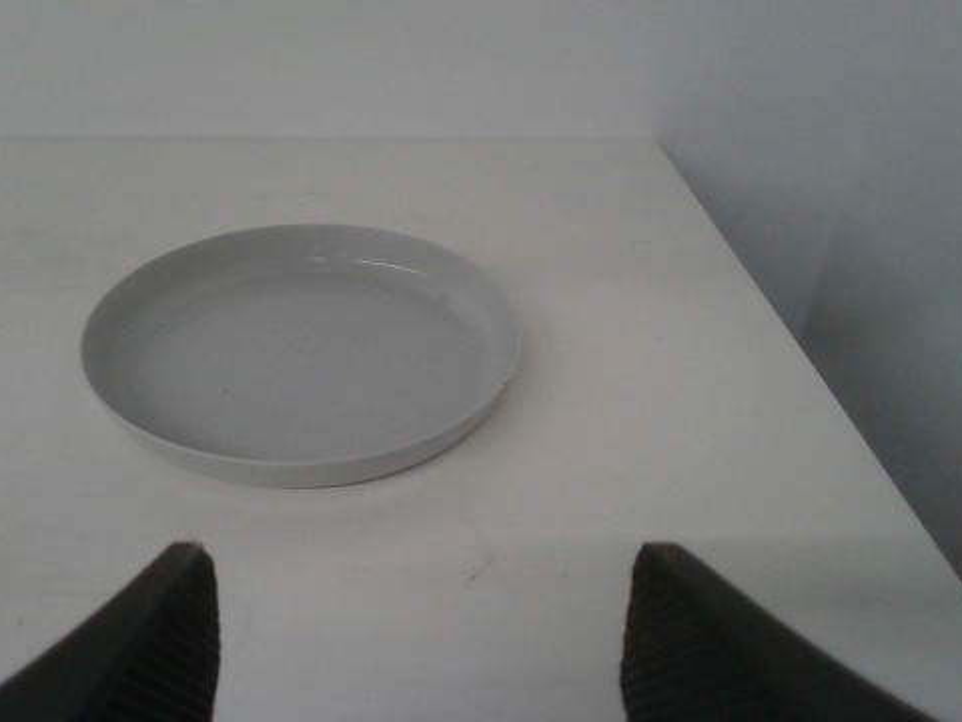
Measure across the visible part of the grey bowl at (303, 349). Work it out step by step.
Physical size ≈ 18.2 cm
Edges: (83, 356), (520, 356)
Size in the image = 520 − 83 = 437 px
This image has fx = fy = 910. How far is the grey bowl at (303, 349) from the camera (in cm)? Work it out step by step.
Depth = focal length × physical size / size in the image = 910 × 18.2 / 437 = 37.9 cm
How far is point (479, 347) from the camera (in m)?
0.41
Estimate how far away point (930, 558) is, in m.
0.31
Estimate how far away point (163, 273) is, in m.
0.43
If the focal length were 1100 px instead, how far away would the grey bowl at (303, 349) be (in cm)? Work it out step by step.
Depth = focal length × physical size / size in the image = 1100 × 18.2 / 437 = 45.8 cm
